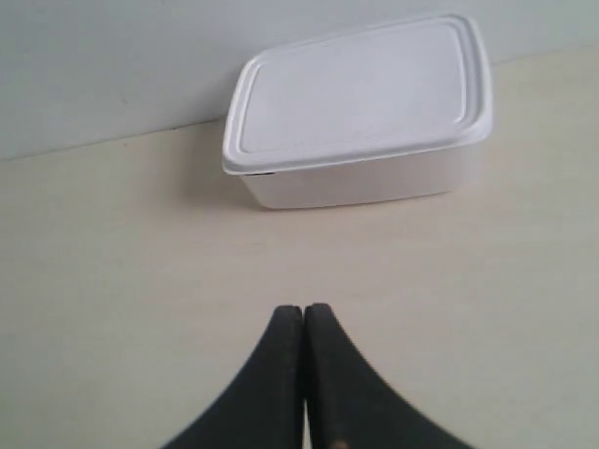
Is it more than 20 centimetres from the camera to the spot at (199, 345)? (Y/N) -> Y.
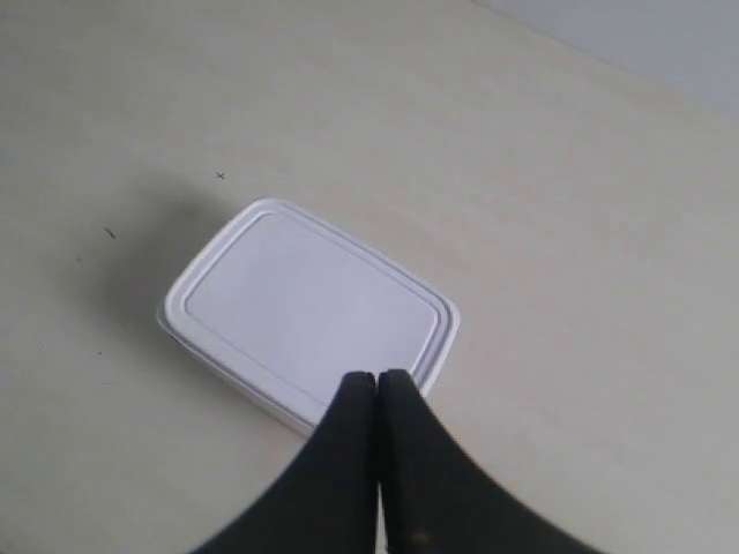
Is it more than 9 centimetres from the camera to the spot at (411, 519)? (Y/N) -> N.
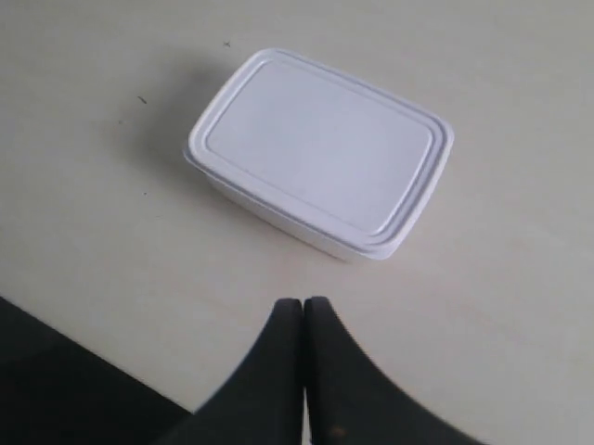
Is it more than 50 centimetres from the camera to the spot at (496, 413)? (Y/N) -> N.
